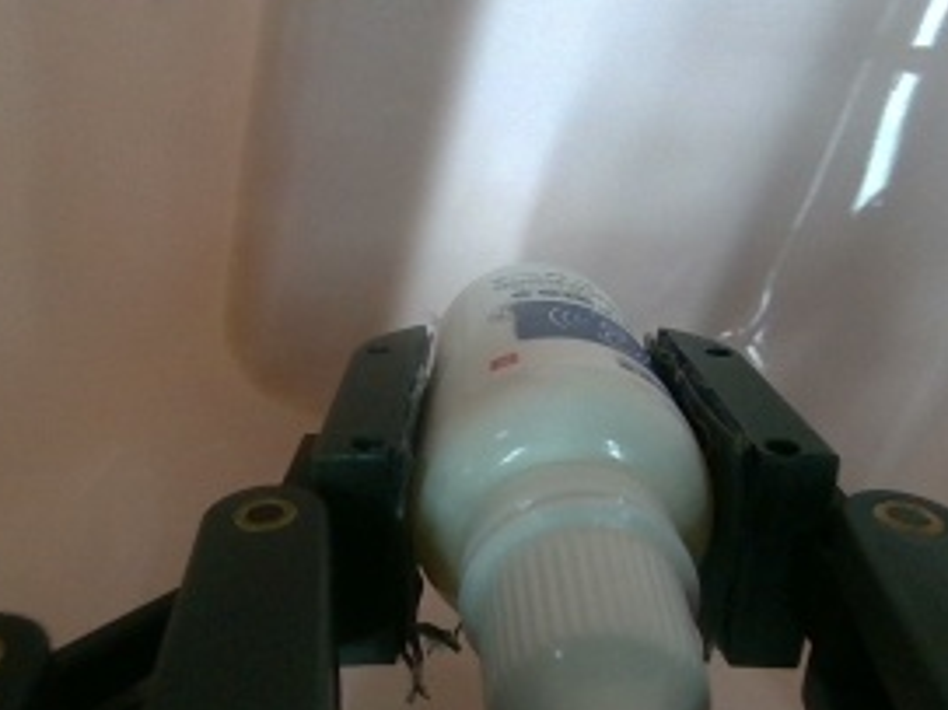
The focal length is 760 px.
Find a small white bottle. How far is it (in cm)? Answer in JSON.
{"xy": [561, 494], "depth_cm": 6.9}
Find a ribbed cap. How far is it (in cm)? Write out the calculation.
Position in the image: (575, 613)
Endpoints: (485, 670), (696, 642)
Apparent span = sqrt((696 - 485)^2 + (670 - 642)^2) = 213 px
Real span ≈ 1.7 cm
Distance = focal length * real span / apparent span = 760 * 1.7 / 213 = 6.1 cm
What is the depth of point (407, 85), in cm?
13.5
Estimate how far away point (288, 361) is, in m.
0.160
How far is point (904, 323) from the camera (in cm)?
14.6
